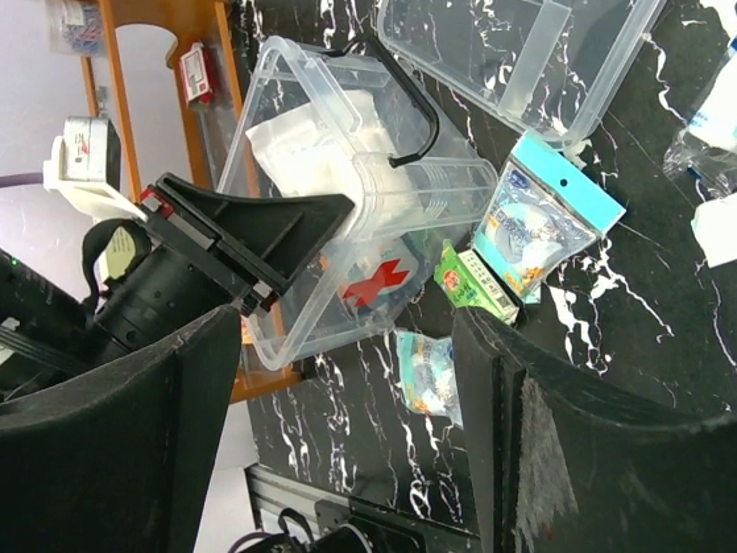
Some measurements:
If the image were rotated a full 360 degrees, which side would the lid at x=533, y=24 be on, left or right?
right
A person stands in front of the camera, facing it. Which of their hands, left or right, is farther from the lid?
right
